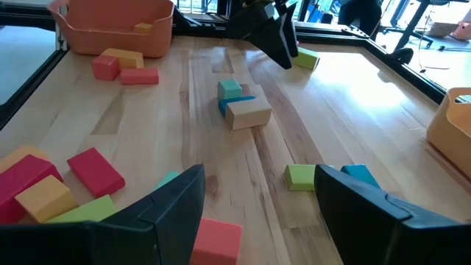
1. From the camera's perspective, is 'to the right of the tan block @ <249, 112>' a wrong description of where the red block @ <97, 174> is?
yes
2. If the teal block @ <357, 170> were moved slightly leftward in the frame, would it get farther from the tan block @ <249, 112> in the image?
no
3. After a horizontal flip of the picture, which one should I tell a viewer is the rightmost, the teal block @ <357, 170> or the red block @ <97, 174>?
the red block
4. Suppose the yellow bin @ <449, 132> and a cup placed at the exact middle of the image trade positions. Which way does the yellow bin @ <449, 132> travel, left or right?
left
